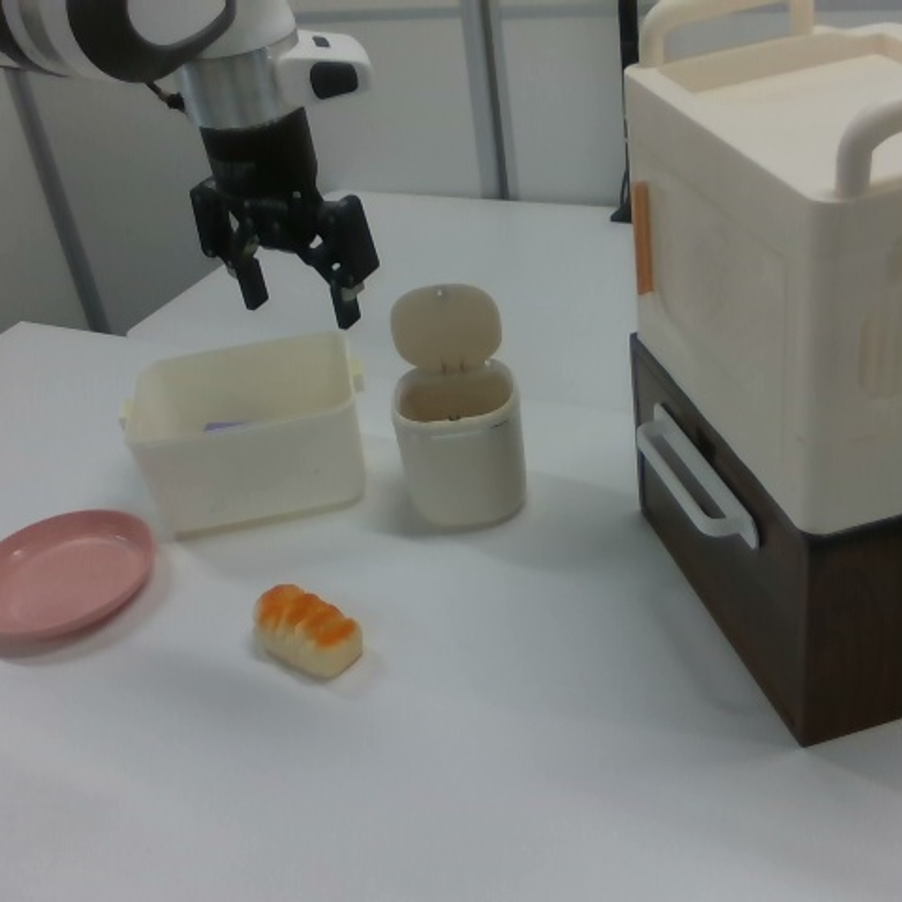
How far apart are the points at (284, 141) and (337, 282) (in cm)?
10.9
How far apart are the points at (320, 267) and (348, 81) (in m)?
0.136
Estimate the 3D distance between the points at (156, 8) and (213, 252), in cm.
25.8
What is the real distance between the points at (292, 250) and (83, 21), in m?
0.243
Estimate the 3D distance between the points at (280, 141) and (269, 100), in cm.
3.2
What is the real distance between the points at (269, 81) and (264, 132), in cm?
4.1
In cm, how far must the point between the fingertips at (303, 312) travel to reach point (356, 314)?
5.7
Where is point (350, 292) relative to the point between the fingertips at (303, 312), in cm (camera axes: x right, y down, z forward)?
4.2, -1.0, -4.7
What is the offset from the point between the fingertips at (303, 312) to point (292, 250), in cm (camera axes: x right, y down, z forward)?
-0.1, -4.0, -5.2
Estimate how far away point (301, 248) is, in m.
0.830
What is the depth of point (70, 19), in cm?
63.6
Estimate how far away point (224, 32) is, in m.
0.720
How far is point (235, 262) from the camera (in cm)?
88.2
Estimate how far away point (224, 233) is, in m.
0.899
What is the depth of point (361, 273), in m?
0.827
